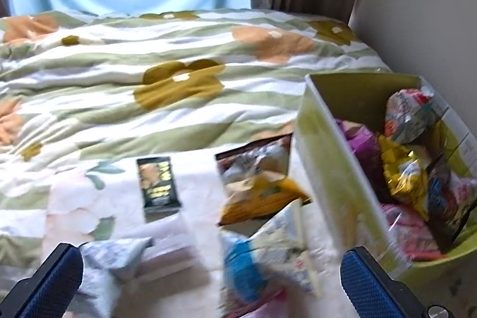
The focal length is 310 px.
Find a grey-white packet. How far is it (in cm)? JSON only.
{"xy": [106, 279], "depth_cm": 26.5}
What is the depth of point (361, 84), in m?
0.452
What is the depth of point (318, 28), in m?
1.232
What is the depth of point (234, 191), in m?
0.402
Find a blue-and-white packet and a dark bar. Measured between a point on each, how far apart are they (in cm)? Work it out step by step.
Blue-and-white packet: pixel (263, 259), depth ≈ 29.3 cm
Dark bar: pixel (159, 184), depth ≈ 43.0 cm
Gap in the image plane ≈ 14.2 cm
Depth gap = 43.0 - 29.3 = 13.7 cm
Total distance = √(gap in the image plane² + depth gap²) = √(14.2² + 13.7²) = 19.7 cm
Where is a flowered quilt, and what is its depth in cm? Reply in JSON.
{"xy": [94, 95], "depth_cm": 86.0}
